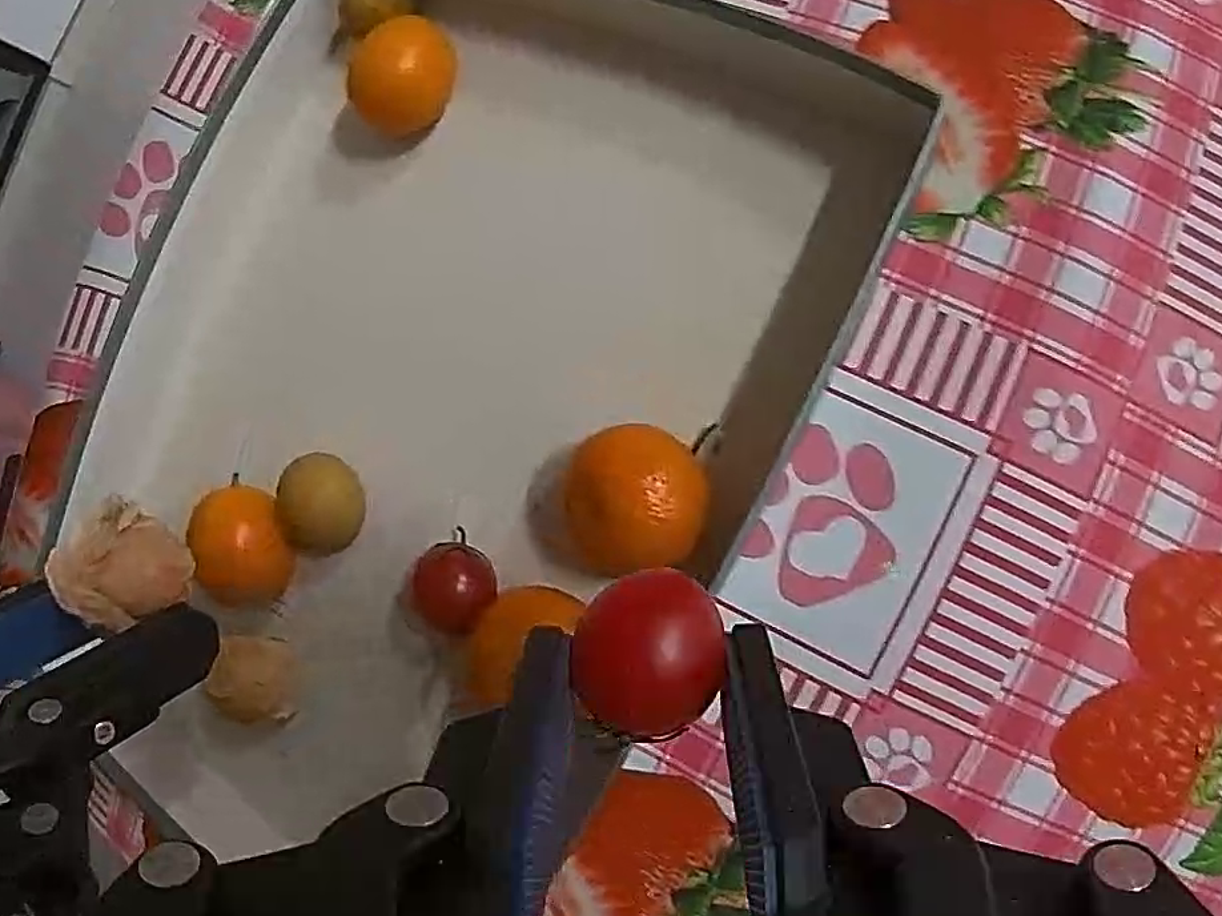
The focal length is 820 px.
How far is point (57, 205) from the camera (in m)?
1.080
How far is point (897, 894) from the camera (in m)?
0.065
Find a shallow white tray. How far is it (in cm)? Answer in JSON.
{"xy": [650, 211], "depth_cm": 21.7}
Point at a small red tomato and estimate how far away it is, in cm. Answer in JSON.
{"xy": [650, 649], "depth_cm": 11.0}
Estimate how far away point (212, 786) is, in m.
0.240
